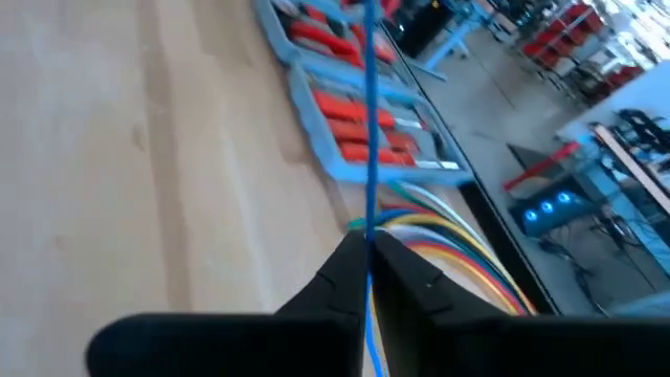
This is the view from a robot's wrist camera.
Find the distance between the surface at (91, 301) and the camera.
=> 13.5 cm
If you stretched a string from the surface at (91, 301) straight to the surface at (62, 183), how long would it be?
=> 5.7 cm
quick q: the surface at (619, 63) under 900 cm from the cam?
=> yes
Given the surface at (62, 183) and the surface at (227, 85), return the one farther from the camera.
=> the surface at (227, 85)
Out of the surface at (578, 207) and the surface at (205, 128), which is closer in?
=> the surface at (205, 128)
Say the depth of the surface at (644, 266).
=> 289.1 cm
